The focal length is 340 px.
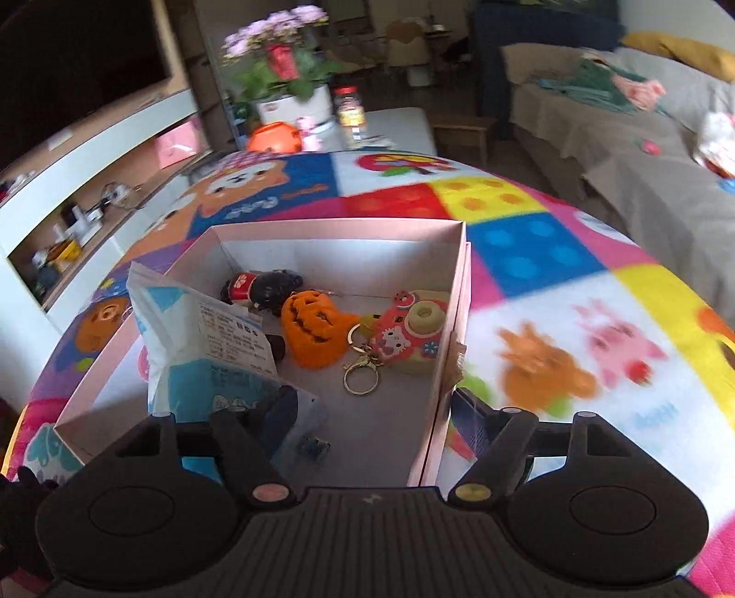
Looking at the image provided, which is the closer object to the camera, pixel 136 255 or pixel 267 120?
pixel 136 255

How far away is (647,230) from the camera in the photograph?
528mm

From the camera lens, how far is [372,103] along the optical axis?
9.931ft

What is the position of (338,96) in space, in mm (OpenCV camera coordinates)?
(-116, -728, 1000)

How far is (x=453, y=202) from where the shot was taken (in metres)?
0.318

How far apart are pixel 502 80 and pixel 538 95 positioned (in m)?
0.568

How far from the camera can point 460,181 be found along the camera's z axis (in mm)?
347

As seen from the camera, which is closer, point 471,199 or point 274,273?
point 274,273

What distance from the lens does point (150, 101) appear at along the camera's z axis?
5.180ft

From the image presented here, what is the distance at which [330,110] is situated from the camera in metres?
1.068

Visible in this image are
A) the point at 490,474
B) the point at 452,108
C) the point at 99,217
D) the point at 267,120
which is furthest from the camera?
the point at 452,108

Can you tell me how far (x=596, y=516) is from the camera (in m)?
0.041

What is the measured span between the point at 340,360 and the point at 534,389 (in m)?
0.109

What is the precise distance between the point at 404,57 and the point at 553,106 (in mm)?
2652

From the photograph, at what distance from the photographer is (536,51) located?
1.215 m

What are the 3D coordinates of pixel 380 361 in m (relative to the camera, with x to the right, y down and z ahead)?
(0.004, 0.025, 0.169)

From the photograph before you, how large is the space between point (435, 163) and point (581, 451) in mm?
427

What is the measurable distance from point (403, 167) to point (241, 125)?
2.826m

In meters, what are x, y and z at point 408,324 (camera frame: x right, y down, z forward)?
(0.017, 0.006, 0.160)

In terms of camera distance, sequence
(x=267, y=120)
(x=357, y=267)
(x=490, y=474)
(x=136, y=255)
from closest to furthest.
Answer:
(x=490, y=474) < (x=357, y=267) < (x=136, y=255) < (x=267, y=120)

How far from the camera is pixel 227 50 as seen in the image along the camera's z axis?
884mm

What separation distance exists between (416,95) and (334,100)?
99.58 inches

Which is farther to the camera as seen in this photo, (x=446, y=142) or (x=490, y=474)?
(x=446, y=142)
